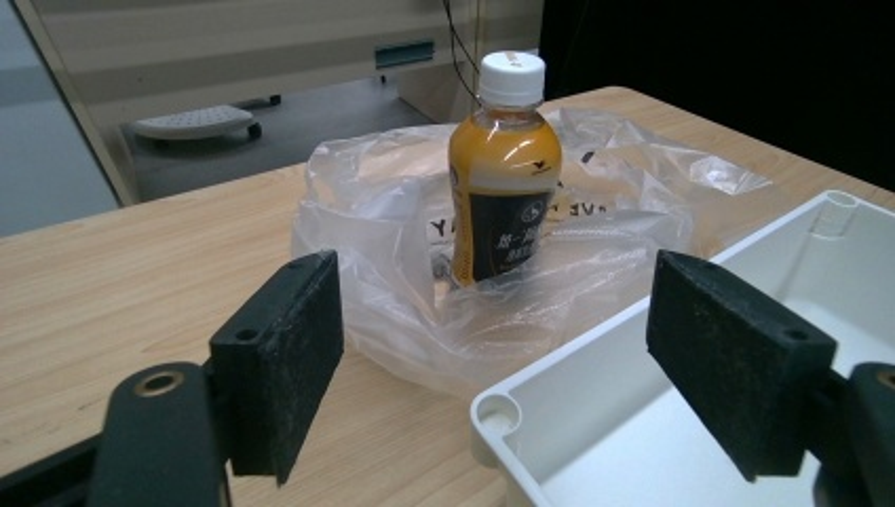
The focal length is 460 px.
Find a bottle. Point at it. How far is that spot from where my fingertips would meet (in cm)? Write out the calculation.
Where the fingertips would meet: at (487, 284), depth ≈ 11.4 cm
Bottle: at (505, 153), depth ≈ 21.4 cm
Ahead = object depth - fingertip depth = 21.4 - 11.4 = 10.0 cm
Right of the fingertips ≈ 1.7 cm
Down from the fingertips ≈ -5.5 cm
Distance = √(ahead² + right² + down²) = √(10.0² + 1.7² + (-5.5)²) = 11.5 cm
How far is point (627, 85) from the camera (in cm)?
159.6
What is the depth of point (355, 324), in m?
0.207
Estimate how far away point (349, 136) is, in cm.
183.3
